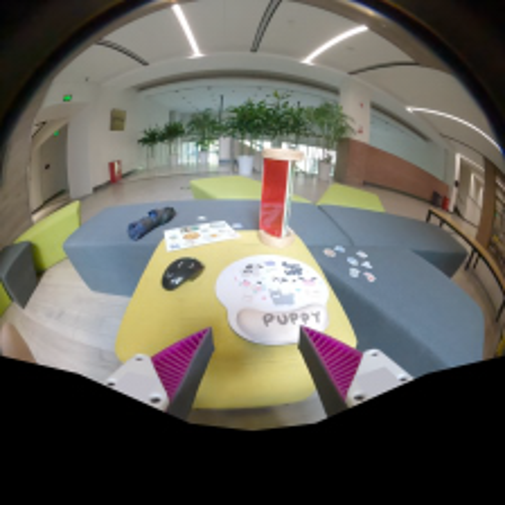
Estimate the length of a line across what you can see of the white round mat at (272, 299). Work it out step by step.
Actual size ~ 20.3 cm
Endpoints: (219, 299), (328, 299)
Size in pixels = 328 - 219 = 109 px
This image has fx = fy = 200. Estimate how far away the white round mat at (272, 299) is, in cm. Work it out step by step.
Depth = focal length * actual size / size in pixels = 200 * 20.3 / 109 = 37.2 cm
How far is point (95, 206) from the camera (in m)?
2.508
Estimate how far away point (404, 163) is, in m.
4.061
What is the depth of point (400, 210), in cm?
277.0
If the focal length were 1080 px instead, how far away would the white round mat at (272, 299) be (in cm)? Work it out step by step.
Depth = focal length * actual size / size in pixels = 1080 * 20.3 / 109 = 201.1 cm
